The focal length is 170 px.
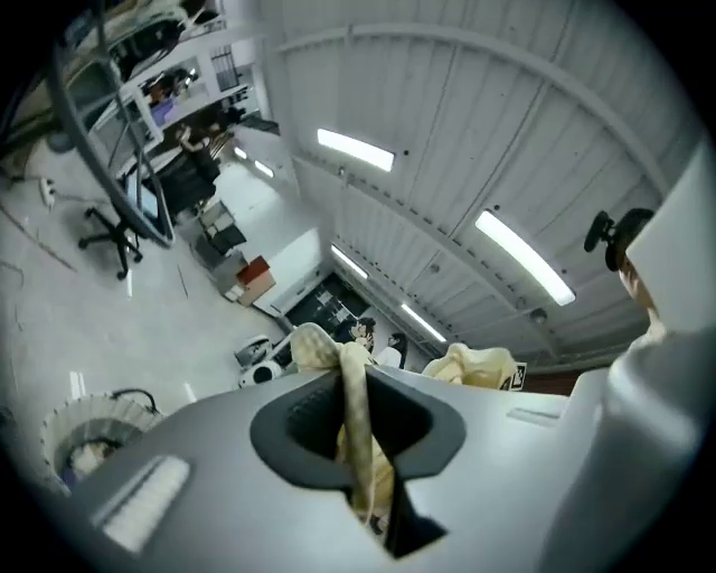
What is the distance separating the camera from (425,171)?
1650mm

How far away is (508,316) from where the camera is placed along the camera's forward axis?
1.982m

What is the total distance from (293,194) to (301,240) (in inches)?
61.31

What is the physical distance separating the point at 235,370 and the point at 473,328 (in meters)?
3.828

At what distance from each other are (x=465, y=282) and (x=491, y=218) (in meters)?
1.409

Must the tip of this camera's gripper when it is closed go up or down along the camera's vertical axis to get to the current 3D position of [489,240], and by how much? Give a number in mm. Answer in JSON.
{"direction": "up", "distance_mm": 545}

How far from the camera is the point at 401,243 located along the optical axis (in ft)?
9.426

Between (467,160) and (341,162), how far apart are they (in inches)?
77.93

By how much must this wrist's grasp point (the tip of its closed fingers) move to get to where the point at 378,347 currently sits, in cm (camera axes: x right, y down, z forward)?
(76.2, 182.9, 453.8)

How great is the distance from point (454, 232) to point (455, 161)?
2.823ft

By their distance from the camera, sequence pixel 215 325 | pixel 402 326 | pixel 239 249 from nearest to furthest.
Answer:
pixel 215 325 → pixel 239 249 → pixel 402 326

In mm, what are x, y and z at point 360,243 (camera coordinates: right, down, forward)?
(207, -919, 3900)

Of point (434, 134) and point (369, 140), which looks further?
point (369, 140)

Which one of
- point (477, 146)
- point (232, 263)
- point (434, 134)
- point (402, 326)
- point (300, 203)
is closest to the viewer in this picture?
point (477, 146)

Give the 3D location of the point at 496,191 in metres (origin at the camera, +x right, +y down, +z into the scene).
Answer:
(1.395, -0.877, 1.221)

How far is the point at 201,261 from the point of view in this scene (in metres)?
2.662

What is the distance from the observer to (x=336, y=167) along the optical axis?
2630mm

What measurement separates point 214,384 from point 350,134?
127.67 inches

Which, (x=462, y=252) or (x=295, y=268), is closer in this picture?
(x=462, y=252)

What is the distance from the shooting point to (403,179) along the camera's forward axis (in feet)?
6.373

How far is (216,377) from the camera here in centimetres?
109.5

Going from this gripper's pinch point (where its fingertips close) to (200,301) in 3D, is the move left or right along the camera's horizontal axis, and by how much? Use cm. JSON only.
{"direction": "left", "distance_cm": 196.2}

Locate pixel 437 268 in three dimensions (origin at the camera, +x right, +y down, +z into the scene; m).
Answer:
(1.406, -0.235, 2.577)

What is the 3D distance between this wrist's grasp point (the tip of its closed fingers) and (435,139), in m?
2.083

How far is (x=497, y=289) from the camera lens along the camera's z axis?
1.746m

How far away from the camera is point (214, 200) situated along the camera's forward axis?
3633 millimetres

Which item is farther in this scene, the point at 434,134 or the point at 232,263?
the point at 232,263
